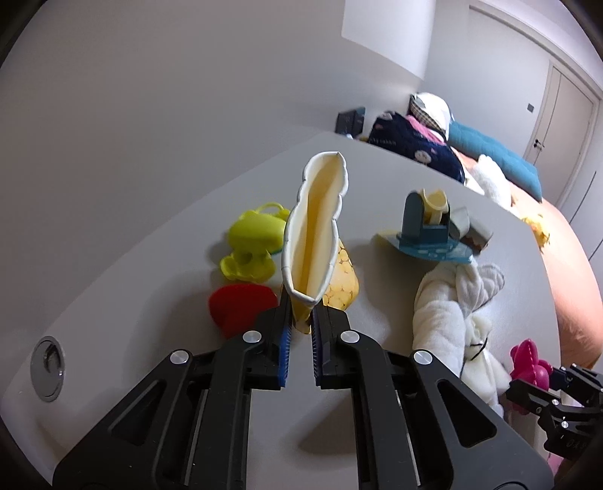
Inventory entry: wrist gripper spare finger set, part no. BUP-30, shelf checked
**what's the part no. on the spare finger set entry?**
BUP-30

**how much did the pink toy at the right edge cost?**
Can't tell its price from a photo.

**what depth is the yellow-green toy at <256, 234> at
I need it in inches. Leave out the unit.**
7

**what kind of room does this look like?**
a bedroom

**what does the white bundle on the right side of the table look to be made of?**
It looks like soft fabric, maybe towelling.

